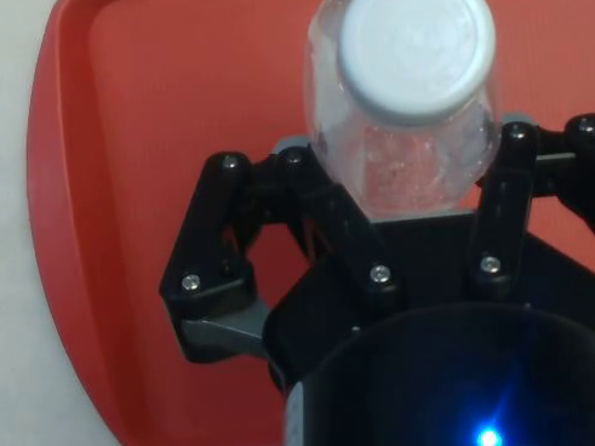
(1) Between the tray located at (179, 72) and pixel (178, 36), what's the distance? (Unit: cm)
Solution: 1.9 centimeters
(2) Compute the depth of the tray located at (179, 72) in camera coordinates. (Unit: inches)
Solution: 15.8 inches
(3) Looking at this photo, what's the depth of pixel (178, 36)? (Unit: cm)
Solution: 40.0 centimeters
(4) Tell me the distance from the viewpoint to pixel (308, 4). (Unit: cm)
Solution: 39.5 centimeters
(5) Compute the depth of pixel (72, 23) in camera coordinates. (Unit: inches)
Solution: 15.5 inches
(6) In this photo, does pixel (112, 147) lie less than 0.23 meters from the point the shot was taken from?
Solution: no
